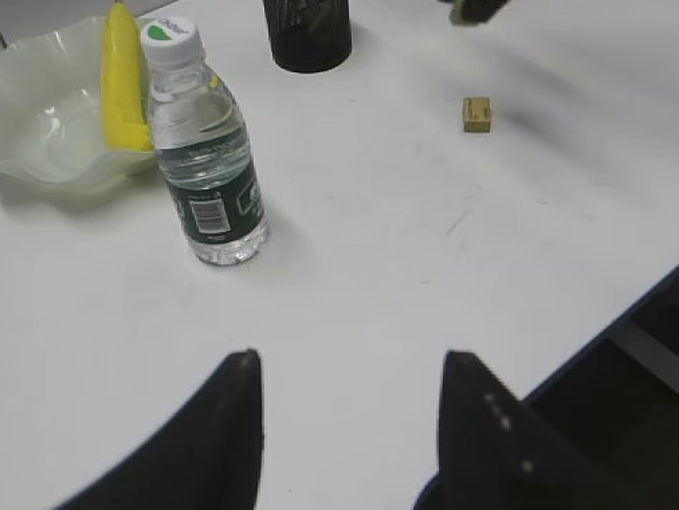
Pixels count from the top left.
| the spot at pixel column 544, row 493 camera depth | 7.6 cm |
| the black pen holder seen at column 309, row 11 depth from viewpoint | 56.6 cm |
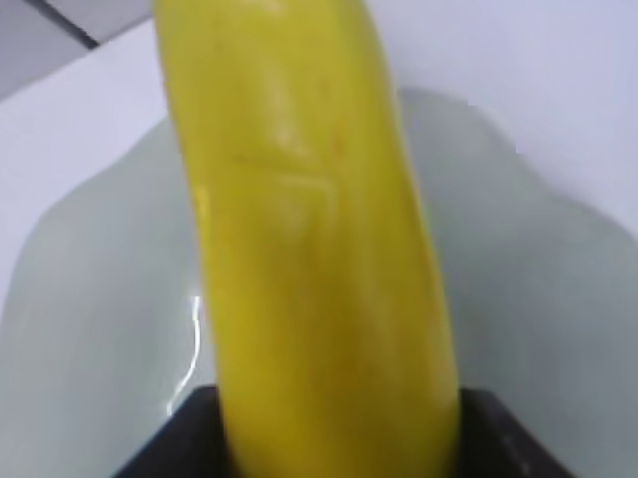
| the banana seen at column 310, row 258 camera depth | 9.6 cm |
| the plate seen at column 565, row 347 depth from viewpoint | 23.6 cm |
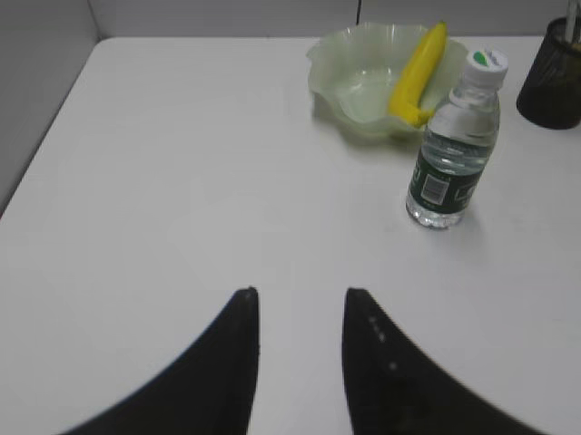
| the bottle seen at column 453, row 154 camera depth | 37.8 cm |
| the spot at pixel column 487, row 326 depth from viewpoint | 38.0 cm |
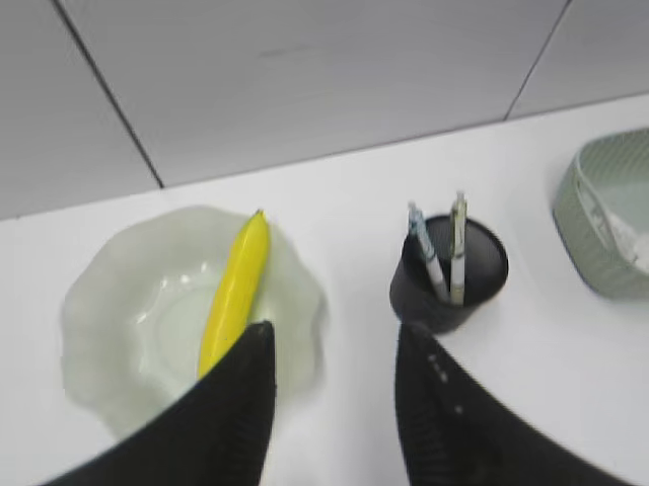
| the spot at pixel column 406, row 276 camera depth | 38.5 cm |
| the banana seen at column 236, row 288 depth from viewpoint | 42.8 cm |
